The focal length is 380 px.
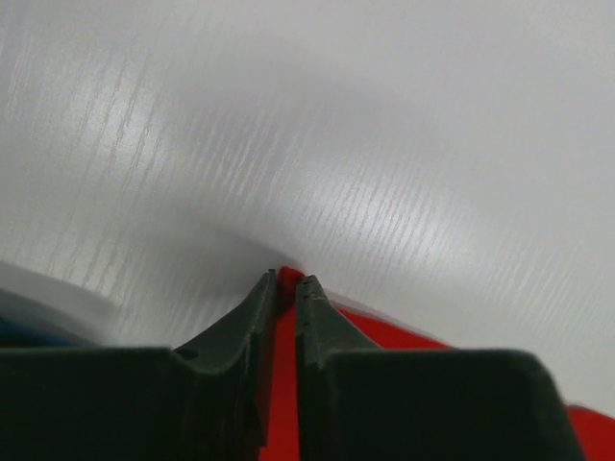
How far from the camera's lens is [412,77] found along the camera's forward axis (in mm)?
142

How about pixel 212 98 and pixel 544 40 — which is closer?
pixel 212 98

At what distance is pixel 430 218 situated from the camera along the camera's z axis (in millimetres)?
160

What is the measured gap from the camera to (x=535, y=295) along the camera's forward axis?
18.6 centimetres

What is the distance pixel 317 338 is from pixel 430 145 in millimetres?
102

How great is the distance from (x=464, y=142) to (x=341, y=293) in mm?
81

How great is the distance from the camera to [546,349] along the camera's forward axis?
198mm

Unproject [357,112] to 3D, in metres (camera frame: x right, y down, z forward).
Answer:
(0.018, -0.046, 0.141)

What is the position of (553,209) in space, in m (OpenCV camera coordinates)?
(0.115, -0.012, 0.175)

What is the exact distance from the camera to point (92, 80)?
11.7cm

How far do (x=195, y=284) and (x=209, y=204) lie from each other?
0.103ft

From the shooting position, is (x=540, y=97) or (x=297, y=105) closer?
(x=297, y=105)

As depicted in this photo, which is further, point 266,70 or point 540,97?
point 540,97

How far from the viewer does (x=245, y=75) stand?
0.128 meters

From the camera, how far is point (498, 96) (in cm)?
15.3

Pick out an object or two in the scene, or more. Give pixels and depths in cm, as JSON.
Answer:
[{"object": "red cloth", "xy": [286, 279], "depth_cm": 14.6}]

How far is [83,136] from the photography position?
0.121m

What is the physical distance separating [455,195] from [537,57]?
0.213 feet
